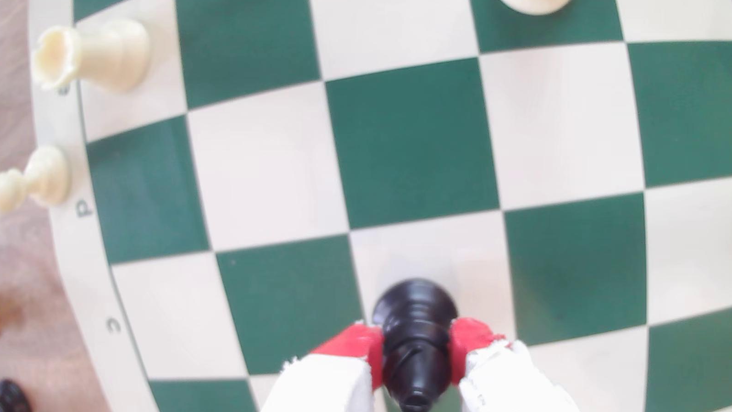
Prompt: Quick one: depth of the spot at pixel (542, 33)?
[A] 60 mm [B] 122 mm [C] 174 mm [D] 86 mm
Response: B

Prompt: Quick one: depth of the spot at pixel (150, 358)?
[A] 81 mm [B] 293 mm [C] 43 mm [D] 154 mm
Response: D

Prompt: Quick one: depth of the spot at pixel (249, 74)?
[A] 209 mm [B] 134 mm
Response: B

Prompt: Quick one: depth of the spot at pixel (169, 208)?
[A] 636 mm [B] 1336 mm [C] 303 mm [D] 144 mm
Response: D

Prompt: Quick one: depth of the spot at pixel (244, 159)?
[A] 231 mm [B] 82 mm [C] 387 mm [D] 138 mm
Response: D

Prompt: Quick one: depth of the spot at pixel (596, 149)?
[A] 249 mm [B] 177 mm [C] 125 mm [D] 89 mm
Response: C

